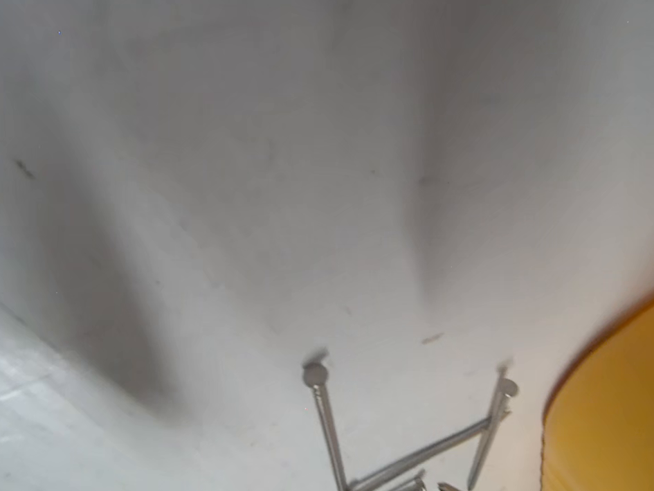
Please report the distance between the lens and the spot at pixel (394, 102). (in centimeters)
It's roughly 9.6cm from the lens.
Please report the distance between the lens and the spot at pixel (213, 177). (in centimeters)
It's roughly 8.6cm from the lens.
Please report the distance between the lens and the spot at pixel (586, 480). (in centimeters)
It's roughly 17.7cm from the lens.
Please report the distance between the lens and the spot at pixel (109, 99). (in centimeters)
It's roughly 7.3cm from the lens.
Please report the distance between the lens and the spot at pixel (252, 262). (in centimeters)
It's roughly 9.8cm from the lens.
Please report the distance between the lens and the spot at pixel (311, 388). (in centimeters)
It's roughly 12.4cm from the lens.
